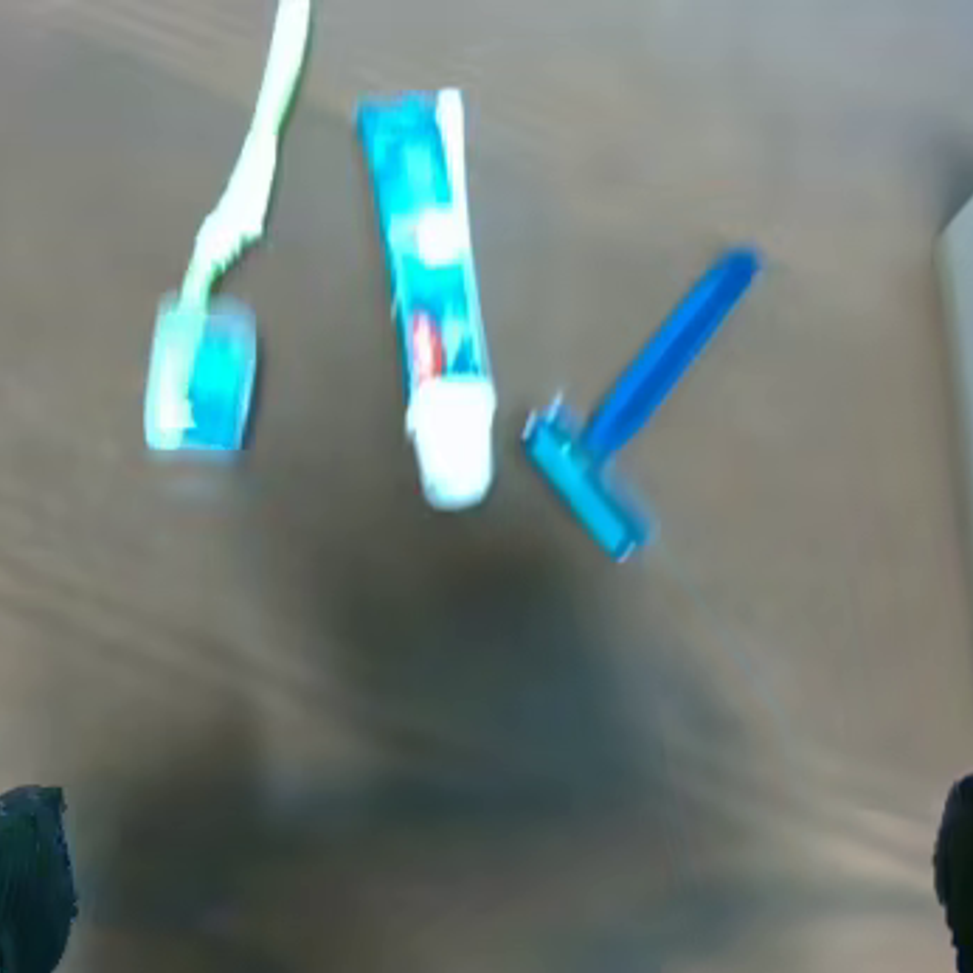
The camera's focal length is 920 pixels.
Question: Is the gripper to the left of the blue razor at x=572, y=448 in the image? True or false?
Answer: True.

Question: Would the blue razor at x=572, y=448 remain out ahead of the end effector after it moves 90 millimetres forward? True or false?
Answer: True.

